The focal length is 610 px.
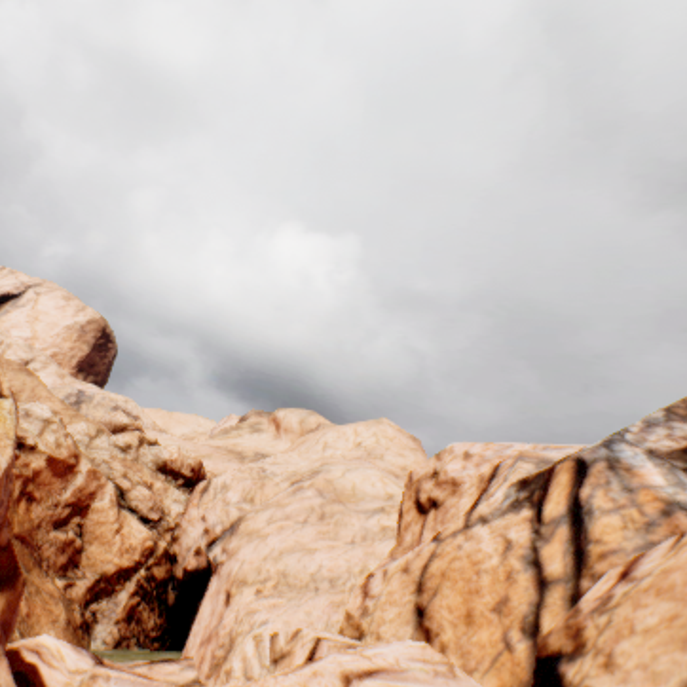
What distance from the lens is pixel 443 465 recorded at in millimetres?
24726

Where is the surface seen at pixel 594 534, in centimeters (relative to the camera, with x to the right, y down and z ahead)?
(526, 407, 1481)

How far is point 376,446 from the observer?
121 ft

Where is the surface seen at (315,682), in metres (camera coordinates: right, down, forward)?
(-0.81, 7.75, 14.85)

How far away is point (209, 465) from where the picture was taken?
44.0 m

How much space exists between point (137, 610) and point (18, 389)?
1698 cm

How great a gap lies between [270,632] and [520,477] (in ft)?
30.6

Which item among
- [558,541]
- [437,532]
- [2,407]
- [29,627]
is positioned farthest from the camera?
[29,627]

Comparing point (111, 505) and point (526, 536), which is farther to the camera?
point (111, 505)

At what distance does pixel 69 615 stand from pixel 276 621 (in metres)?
12.4

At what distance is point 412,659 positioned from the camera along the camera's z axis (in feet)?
53.4

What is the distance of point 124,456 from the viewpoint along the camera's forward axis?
3420 centimetres

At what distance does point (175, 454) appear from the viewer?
35.5m

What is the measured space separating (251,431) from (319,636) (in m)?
40.6

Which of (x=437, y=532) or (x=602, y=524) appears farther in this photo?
(x=437, y=532)

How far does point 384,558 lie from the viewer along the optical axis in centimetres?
2360

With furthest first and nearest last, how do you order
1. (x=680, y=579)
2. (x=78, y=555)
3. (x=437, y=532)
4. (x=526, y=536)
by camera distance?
1. (x=78, y=555)
2. (x=437, y=532)
3. (x=526, y=536)
4. (x=680, y=579)

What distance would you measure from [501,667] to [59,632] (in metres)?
19.6

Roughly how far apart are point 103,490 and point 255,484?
302 inches

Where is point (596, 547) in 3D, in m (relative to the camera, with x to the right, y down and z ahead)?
(5.20, 4.28, 14.59)

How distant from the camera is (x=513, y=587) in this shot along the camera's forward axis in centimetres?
1601

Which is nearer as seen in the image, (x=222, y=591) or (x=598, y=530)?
(x=598, y=530)

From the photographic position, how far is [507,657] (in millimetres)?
14941
